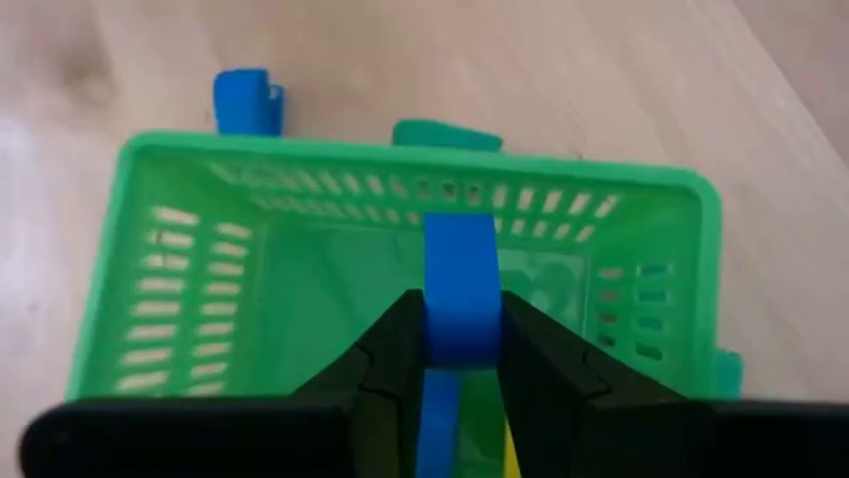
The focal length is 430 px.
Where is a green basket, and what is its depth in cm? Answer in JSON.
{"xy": [260, 258], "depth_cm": 16.4}
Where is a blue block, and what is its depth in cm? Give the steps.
Pixel: (460, 252)
Endpoints: (462, 214), (462, 367)
Size in pixels = 367 - 214 = 153 px
True size ≈ 3.5 cm
Depth = focal length * true size / size in pixels = 430 * 3.5 / 153 = 9.8 cm
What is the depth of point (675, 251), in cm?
10.0
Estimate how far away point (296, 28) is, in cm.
17.7
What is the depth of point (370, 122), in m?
0.17
